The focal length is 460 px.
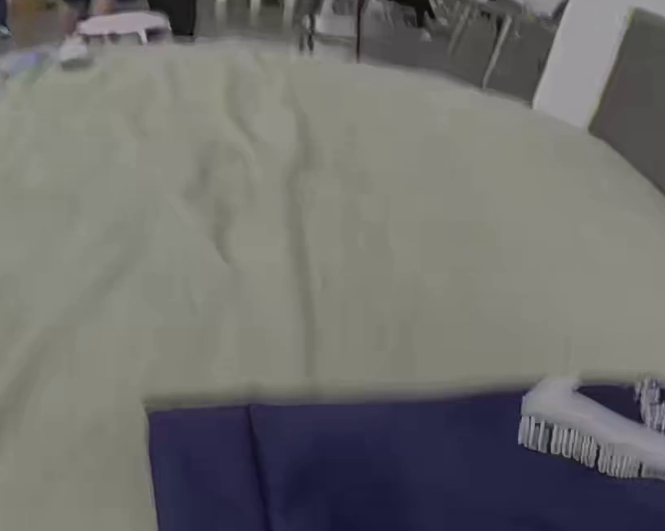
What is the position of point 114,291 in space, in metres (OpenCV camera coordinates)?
(-0.146, 0.011, 0.294)

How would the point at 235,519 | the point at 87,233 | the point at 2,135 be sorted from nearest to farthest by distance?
1. the point at 235,519
2. the point at 87,233
3. the point at 2,135

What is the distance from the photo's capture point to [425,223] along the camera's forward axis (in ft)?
1.45

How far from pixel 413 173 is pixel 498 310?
8.65 inches

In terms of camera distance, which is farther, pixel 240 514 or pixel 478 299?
pixel 478 299

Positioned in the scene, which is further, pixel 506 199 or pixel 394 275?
pixel 506 199

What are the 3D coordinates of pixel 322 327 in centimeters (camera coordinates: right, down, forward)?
(-0.6, 4.0, 30.3)

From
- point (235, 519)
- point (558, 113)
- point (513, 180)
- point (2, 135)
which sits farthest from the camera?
point (558, 113)

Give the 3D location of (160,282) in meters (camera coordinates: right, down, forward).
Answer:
(-0.117, 0.008, 0.308)

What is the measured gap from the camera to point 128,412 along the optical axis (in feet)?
0.73

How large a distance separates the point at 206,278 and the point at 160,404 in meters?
0.11

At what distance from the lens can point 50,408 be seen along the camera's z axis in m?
0.21

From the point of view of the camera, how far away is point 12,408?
0.21 m

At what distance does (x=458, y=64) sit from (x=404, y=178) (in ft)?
16.16

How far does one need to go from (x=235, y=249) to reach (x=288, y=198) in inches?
3.65

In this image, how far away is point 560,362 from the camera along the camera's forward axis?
0.33 meters

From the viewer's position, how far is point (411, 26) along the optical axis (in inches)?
258.12

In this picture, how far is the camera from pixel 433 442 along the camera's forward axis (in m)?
0.23

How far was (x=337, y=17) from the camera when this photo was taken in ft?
9.64

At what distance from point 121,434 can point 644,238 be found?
2.346ft

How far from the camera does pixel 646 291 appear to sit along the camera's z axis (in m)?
0.48

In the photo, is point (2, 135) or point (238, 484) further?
point (2, 135)

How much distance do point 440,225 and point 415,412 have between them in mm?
240
